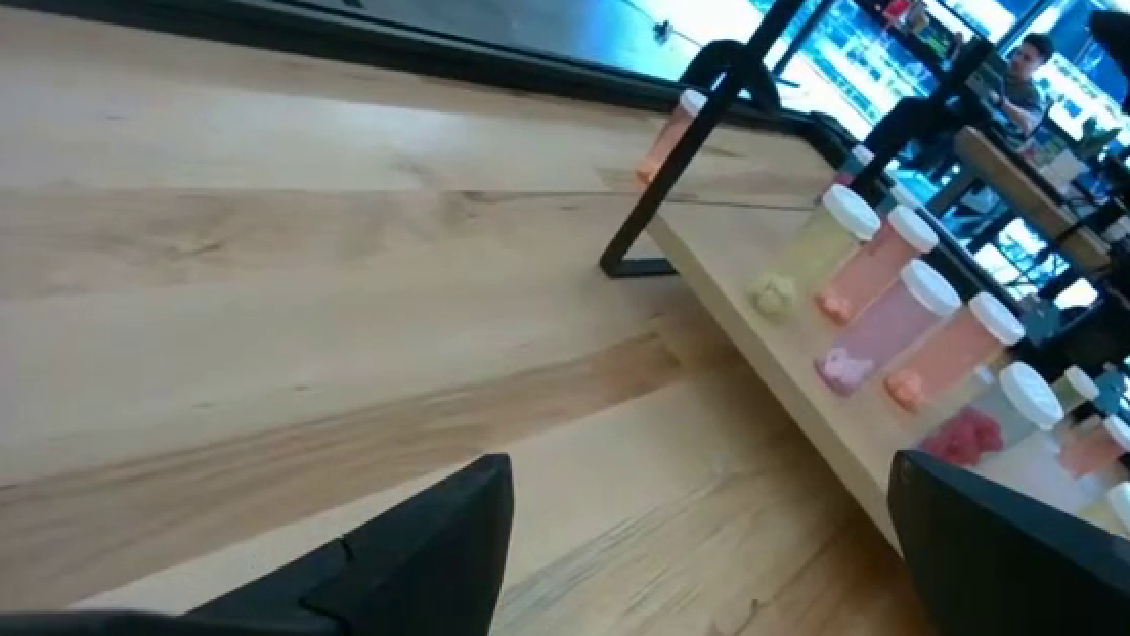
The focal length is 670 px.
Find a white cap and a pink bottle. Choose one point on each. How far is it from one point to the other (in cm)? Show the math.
White cap: pixel (1028, 391), depth ≈ 24.6 cm
Pink bottle: pixel (918, 301), depth ≈ 26.4 cm
Difference in the image plane ≈ 4.9 cm
Depth difference = 26.4 − 24.6 = 1.8 cm
Total distance = √(difference in the image plane² + depth difference²) = √(4.9² + 1.8²) = 5.2 cm
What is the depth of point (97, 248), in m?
0.20
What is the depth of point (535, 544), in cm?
21.3
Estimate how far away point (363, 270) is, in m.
0.25
